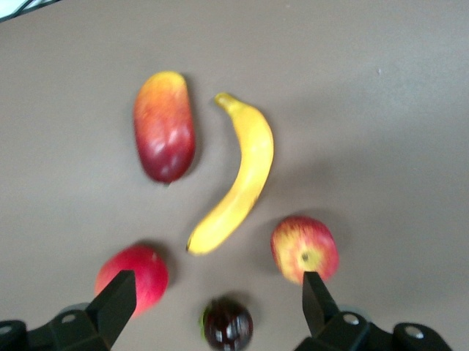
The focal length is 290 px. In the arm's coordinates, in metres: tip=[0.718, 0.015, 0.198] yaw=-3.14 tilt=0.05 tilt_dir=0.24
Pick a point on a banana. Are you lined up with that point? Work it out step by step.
Banana: at (238, 183)
Spot straight below the gripper: (233, 220)
Gap right in the picture ≈ 0.005 m
Gap up in the picture ≈ 0.041 m
Picture right, in the arm's axes = (cos(yaw), sin(yaw)) = (cos(-3.14), sin(-3.14)) = (-1.000, -0.002)
Picture up, in the arm's axes = (-sin(yaw), cos(yaw)) = (0.002, -1.000)
Move = gap right * picture right + gap up * picture up = 0.005 * (-1.000, -0.002) + 0.041 * (0.002, -1.000) = (-0.005, -0.041) m
Target = tip + move = (0.718, 0.015) + (-0.005, -0.041) = (0.713, -0.026) m
Length of the move = sqrt((-0.005)^2 + (-0.041)^2) = 0.041 m
Lined up (within 0.02 m)? 0.041 >= 0.02, so no
